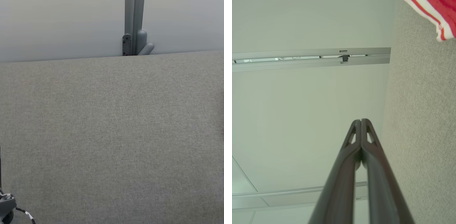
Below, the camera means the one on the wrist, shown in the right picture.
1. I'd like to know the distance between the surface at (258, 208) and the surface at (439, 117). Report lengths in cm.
154.3
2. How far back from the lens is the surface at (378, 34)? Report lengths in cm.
66.8
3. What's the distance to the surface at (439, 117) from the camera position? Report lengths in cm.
19.2
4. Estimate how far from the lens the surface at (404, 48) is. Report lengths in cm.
29.4
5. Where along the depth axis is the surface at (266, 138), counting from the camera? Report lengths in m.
0.898
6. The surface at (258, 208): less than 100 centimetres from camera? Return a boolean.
False
